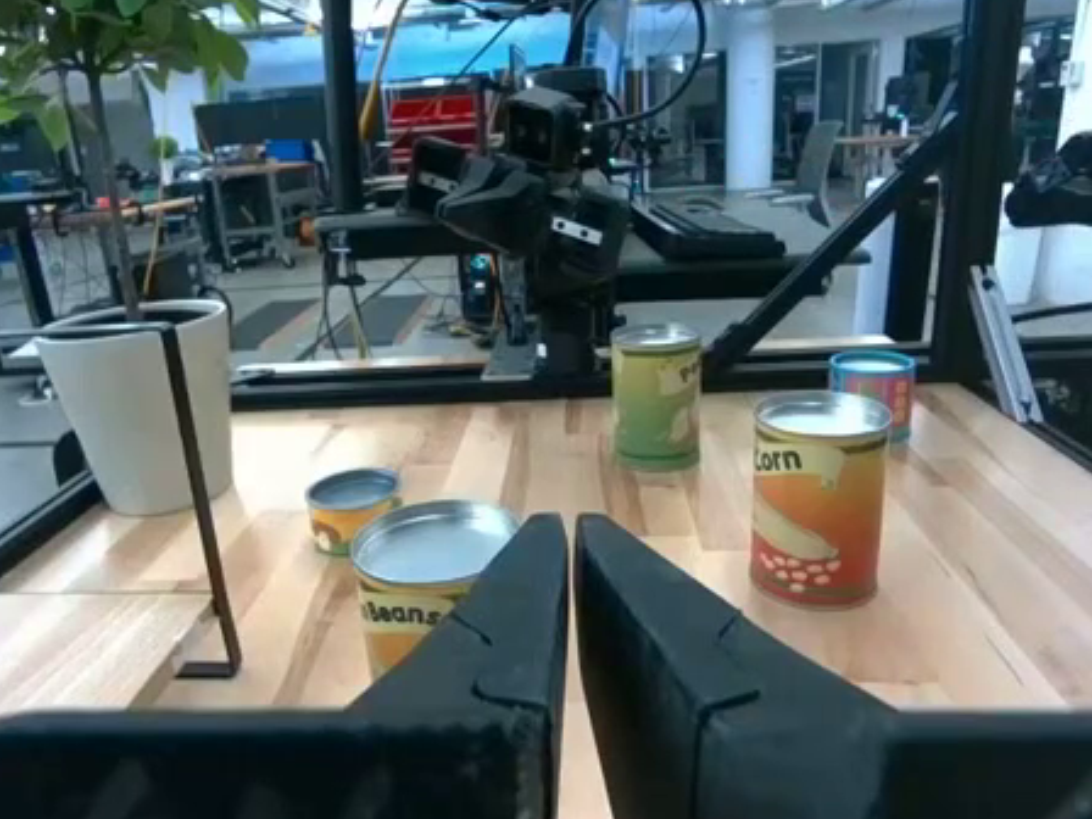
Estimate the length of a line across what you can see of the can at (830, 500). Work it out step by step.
Physical size ≈ 6.1 cm
Endpoints: (754, 496), (880, 503)
Size in the image = √((880 − 754)² + (503 − 496)²) = 126 px
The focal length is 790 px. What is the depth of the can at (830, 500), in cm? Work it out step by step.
Depth = focal length × physical size ÷ size in the image = 790 × 6.1 ÷ 126 = 38.2 cm
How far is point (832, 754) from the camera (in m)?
0.039
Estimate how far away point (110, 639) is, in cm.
35.5
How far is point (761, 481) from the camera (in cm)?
41.6
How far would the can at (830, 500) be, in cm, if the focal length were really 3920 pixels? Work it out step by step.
Depth = focal length × physical size ÷ size in the image = 3920 × 6.1 ÷ 126 = 189.8 cm
